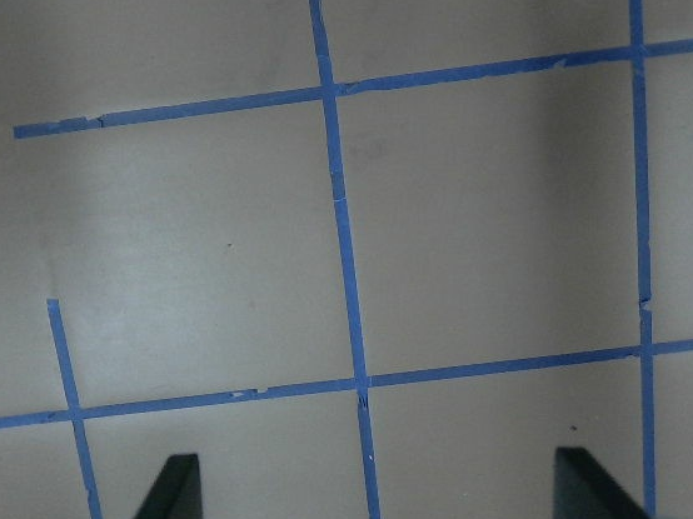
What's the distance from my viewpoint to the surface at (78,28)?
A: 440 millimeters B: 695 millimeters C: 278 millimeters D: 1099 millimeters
A
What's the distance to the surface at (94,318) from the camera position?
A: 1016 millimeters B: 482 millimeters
B
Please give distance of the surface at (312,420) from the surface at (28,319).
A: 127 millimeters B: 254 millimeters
B
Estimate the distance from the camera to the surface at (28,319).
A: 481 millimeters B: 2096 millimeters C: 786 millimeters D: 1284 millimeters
A
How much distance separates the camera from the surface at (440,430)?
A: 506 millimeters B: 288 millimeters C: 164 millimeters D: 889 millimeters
A
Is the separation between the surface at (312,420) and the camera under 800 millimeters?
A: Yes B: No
A
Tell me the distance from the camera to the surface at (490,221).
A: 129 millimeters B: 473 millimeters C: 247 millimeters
B
